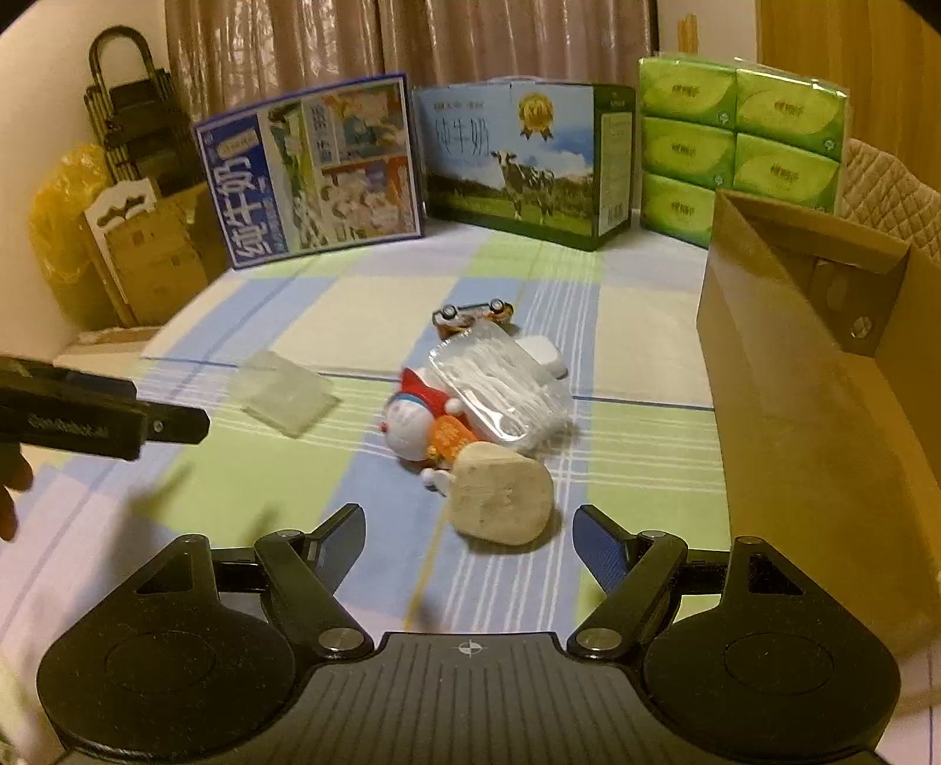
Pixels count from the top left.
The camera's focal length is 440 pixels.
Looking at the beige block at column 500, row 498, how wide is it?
5.3 centimeters
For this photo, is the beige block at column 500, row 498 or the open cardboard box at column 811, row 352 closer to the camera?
The open cardboard box
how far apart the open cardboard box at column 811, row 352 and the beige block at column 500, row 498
15.0 centimeters
